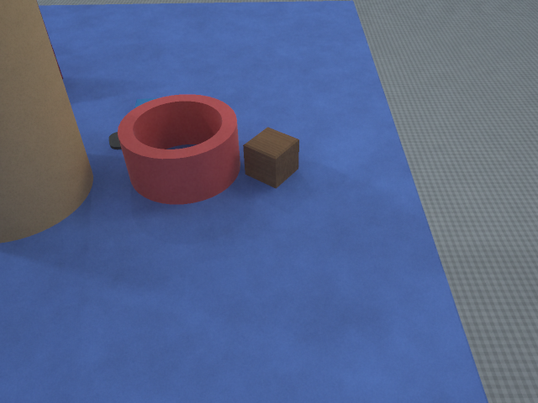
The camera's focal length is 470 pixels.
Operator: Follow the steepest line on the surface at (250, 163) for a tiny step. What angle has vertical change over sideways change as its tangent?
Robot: Approx. 90 degrees
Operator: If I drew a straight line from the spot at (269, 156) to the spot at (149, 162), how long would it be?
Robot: Approx. 9.7 cm
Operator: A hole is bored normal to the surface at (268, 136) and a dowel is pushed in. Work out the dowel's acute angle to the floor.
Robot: Approx. 90 degrees
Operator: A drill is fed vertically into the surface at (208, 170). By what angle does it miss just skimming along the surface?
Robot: Approx. 0 degrees
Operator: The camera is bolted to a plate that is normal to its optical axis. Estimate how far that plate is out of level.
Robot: Approx. 48 degrees
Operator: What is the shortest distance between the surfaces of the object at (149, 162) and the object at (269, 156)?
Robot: Approx. 0.7 cm
